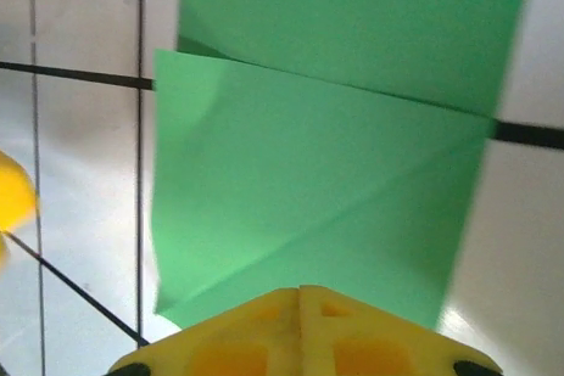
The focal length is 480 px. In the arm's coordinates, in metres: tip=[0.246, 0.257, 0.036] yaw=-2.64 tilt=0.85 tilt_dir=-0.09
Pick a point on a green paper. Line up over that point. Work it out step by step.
Green paper: at (295, 180)
Going straight down, the gripper lands at: (371, 281)
Gap right in the image ≈ -0.023 m
Gap up in the image ≈ 0.023 m
Image right, in the arm's axes = (cos(yaw), sin(yaw)) = (cos(-2.64), sin(-2.64)) = (-0.877, -0.481)
Image up, in the arm's axes = (-sin(yaw), cos(yaw)) = (0.481, -0.877)
Move = gap right * image right + gap up * image up = -0.023 * (-0.877, -0.481) + 0.023 * (0.481, -0.877) = (0.031, -0.009) m
Target = tip + move = (0.246, 0.257) + (0.031, -0.009) = (0.277, 0.248) m
Distance to move = sqrt(0.031^2 + (-0.009)^2) = 0.032 m
Lined up already (within 0.02 m)? 0.032 >= 0.02, so no
